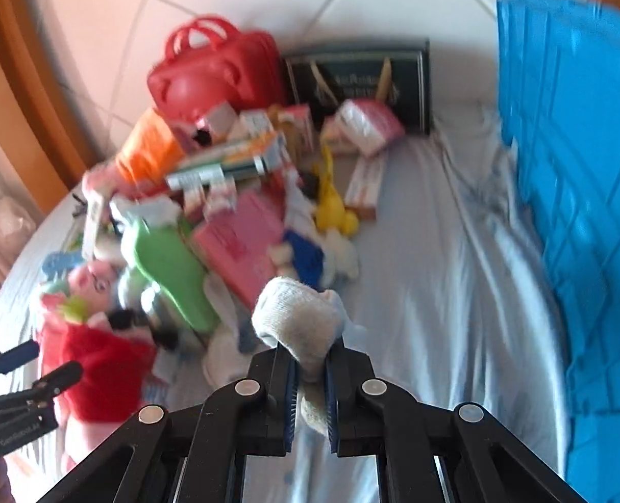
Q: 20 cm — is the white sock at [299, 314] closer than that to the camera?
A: Yes.
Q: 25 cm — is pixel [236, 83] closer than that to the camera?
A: No.
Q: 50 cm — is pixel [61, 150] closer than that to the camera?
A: No.
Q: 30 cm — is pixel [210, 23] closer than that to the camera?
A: No.
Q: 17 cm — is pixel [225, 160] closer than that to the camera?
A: No.
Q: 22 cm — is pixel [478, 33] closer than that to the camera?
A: No.
